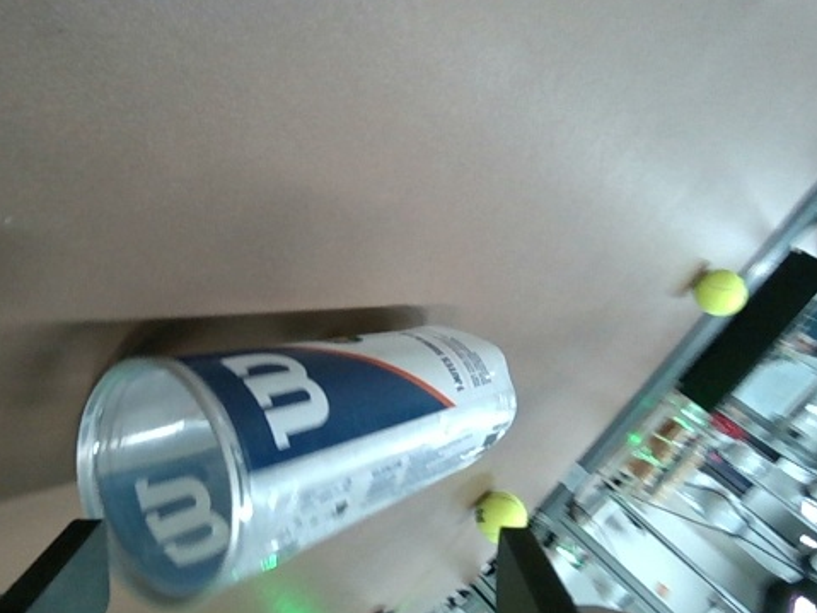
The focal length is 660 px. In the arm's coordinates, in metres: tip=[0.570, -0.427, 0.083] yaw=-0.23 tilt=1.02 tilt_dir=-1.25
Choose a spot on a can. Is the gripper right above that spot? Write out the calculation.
Can: pixel (306, 449)
Where the gripper would land: (238, 482)
Error right in the image ≈ 0.023 m
Error up in the image ≈ -0.010 m, after correcting for the viewing angle (in raw pixels, the point is above the landing spot)
Image right, in the arm's axes = (cos(yaw), sin(yaw)) = (cos(-0.23), sin(-0.23)) = (0.974, -0.228)
Image up, in the arm's axes = (-sin(yaw), cos(yaw)) = (0.228, 0.974)
Move = error right · image right + error up · image up = 0.023 · (0.974, -0.228) + (-0.010) · (0.228, 0.974) = (0.020, -0.015) m
New position = tip + move = (0.570, -0.427) + (0.020, -0.015) = (0.590, -0.442) m
Length of the move = √(0.020² + (-0.015)²) = 0.025 m
Lined up (within 0.02 m)? 0.025 ≥ 0.02, so no
